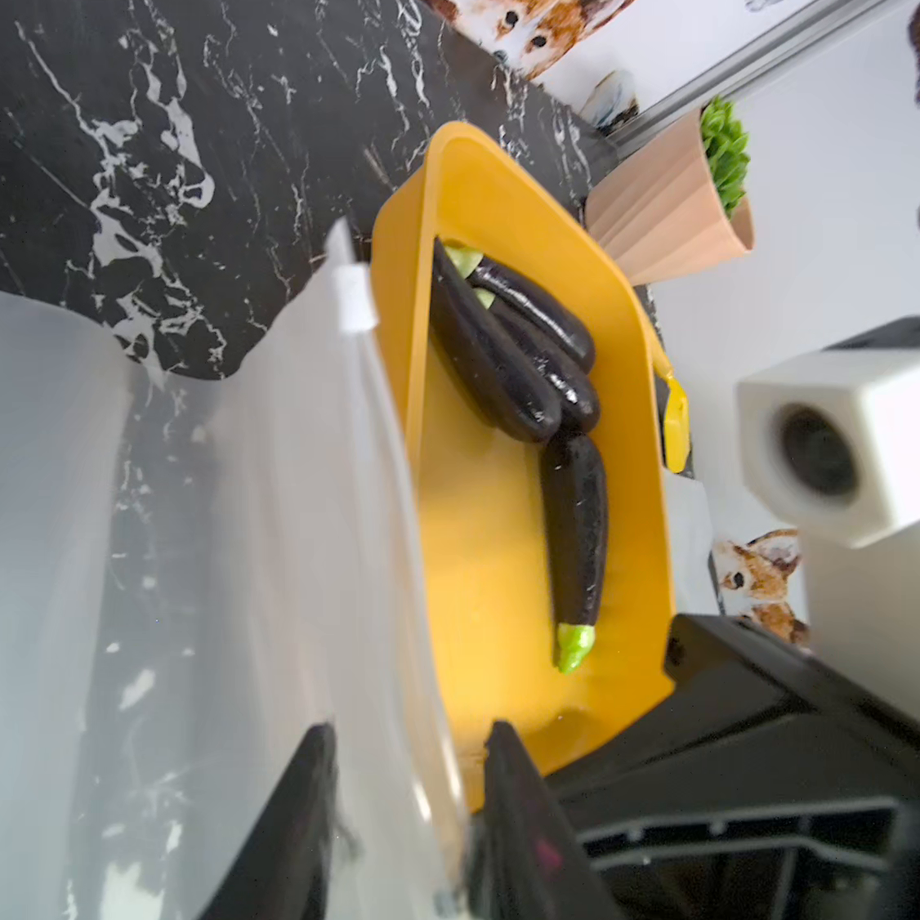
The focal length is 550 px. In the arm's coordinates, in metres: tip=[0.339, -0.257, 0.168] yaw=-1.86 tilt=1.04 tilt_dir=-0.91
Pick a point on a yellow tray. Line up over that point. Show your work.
Yellow tray: at (495, 559)
Going straight down, the gripper lands at: (116, 690)
Offset right in the picture ≈ 0.217 m
Offset up in the picture ≈ 0.060 m
Picture right, in the arm's axes = (cos(yaw), sin(yaw)) = (cos(-1.86), sin(-1.86)) = (-0.285, -0.958)
Picture up, in the arm's axes = (-sin(yaw), cos(yaw)) = (0.958, -0.285)
Move = offset right · picture right + offset up · picture up = 0.217 · (-0.285, -0.958) + 0.060 · (0.958, -0.285) = (-0.004, -0.225) m
Target = tip + move = (0.339, -0.257) + (-0.004, -0.225) = (0.335, -0.482) m
Distance to move = √((-0.004)² + (-0.225)²) = 0.225 m
Lined up before the move (within 0.02 m)? 0.225 ≥ 0.02, so no
